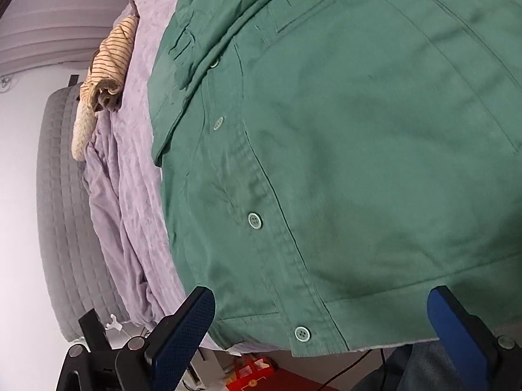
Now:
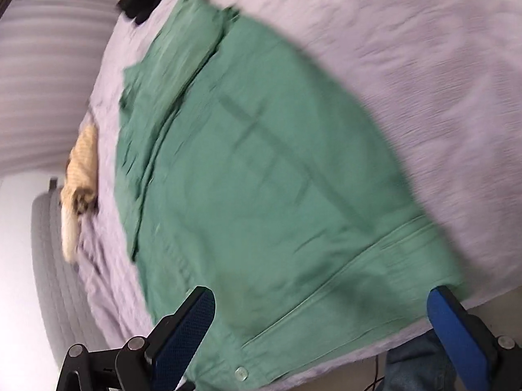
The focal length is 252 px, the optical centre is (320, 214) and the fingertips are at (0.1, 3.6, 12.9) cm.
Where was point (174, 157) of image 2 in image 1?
[272, 36]
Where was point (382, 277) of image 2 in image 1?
out of view
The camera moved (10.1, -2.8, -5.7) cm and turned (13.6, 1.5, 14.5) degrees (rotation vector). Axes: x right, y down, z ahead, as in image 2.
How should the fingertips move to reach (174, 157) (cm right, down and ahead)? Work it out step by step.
Match in image 1: (272, 36)
Lens distortion: too large to triangulate
Depth ≈ 26.5 cm
Right of the camera ≈ -17.8 cm
Down from the camera ≈ -7.0 cm
Offset = (right, down, depth) - fingertips = (-17.8, -7.0, 26.5) - (0.1, 3.6, 12.9) = (-17.9, -10.6, 13.6) cm
Would closing now pinch that exact spot? no
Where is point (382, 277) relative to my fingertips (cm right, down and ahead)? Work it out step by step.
Match in image 1: out of view, so can't triangulate
Depth ≈ 13.1 cm
Right of the camera ≈ 3.4 cm
Down from the camera ≈ 3.4 cm
Offset = (right, down, depth) - fingertips = (3.4, 3.4, 13.1) - (0.1, 3.6, 12.9) = (3.3, -0.2, 0.2) cm
Would closing now pinch that exact spot? maybe
